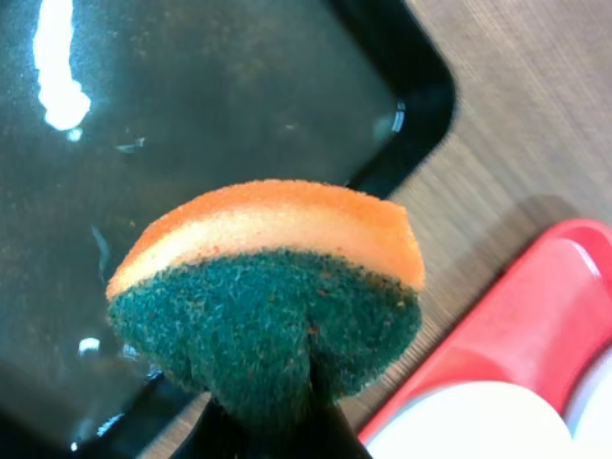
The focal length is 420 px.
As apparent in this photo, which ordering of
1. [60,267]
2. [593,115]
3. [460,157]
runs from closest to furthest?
[60,267]
[460,157]
[593,115]

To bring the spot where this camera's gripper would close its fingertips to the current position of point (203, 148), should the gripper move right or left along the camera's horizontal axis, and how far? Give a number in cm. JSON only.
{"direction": "left", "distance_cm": 4.3}

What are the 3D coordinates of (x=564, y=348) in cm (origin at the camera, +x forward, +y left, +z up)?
(30.7, -18.4, -8.5)

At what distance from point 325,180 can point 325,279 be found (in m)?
0.164

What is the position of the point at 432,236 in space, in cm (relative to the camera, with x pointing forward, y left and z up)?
(25.8, -7.7, -0.4)

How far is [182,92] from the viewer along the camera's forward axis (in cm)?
19.4

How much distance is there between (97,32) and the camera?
0.178 meters

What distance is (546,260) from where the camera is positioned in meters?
0.289

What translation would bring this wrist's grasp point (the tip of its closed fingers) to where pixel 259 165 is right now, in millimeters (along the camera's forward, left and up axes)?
(117, 16, 67)

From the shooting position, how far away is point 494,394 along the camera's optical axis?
0.943ft

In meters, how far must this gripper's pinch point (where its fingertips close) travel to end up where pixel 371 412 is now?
0.189

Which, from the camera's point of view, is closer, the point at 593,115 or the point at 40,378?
the point at 40,378

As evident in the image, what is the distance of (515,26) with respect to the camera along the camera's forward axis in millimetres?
258

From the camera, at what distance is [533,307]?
0.955ft

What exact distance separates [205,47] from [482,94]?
0.166m

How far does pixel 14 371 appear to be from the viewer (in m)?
0.184

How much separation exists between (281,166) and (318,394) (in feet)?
0.514

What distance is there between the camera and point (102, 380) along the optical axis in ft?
0.651

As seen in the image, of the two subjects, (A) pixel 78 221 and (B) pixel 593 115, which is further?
(B) pixel 593 115

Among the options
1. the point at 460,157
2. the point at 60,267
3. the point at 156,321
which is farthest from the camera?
the point at 460,157

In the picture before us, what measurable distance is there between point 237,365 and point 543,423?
304 mm

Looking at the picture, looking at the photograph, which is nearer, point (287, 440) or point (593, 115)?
point (287, 440)

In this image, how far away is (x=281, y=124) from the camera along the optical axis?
212mm

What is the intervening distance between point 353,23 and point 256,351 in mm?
194

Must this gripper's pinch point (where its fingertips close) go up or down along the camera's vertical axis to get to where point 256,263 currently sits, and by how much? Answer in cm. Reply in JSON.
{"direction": "up", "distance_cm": 2.9}

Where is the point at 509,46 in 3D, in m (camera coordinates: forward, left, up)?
(0.258, -0.122, 0.111)
